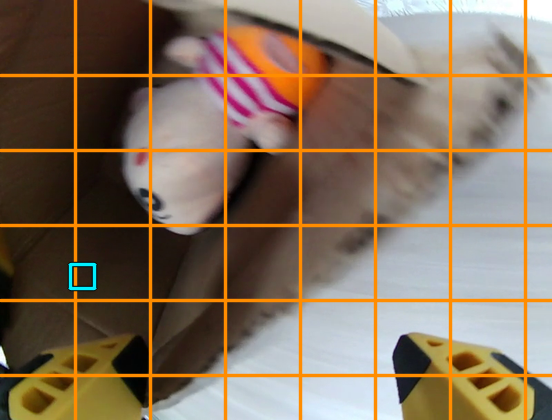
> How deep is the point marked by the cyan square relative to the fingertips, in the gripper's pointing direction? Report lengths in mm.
Counting only the direction the gripper points, the point marked by the cyan square is ahead of the jaw tips by 92 millimeters.
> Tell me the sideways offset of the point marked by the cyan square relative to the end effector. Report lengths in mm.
The lateral move that lines the hand up with the point marked by the cyan square is 159 millimeters to the left.
